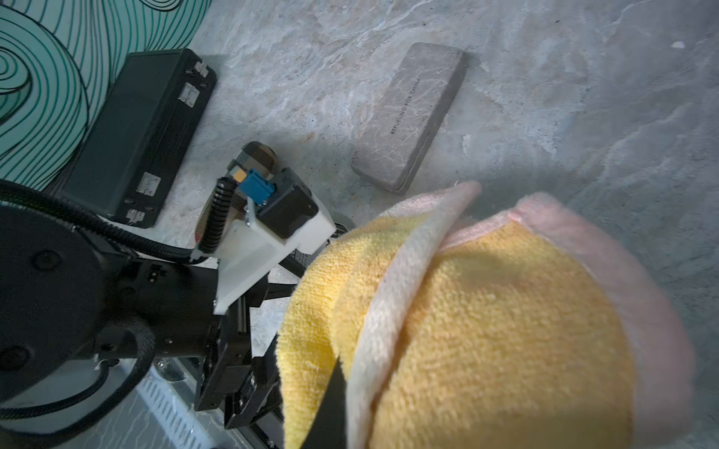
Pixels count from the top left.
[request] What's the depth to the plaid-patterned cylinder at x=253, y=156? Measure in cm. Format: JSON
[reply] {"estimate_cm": 35.1}
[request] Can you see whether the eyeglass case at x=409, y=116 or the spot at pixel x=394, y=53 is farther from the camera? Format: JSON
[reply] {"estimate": "spot at pixel x=394, y=53"}
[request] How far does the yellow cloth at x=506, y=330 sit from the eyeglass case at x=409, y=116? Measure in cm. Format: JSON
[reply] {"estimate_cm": 24.9}
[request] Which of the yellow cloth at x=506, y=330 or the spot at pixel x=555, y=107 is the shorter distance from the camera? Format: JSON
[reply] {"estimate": "yellow cloth at x=506, y=330"}
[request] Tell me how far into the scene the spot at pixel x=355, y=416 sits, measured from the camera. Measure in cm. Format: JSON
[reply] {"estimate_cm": 6.6}
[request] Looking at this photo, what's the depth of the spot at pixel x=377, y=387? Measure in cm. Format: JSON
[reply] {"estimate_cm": 6.9}
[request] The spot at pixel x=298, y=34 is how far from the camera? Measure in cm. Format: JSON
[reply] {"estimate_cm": 44.6}
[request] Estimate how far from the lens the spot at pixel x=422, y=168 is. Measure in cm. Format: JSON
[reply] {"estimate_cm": 29.2}
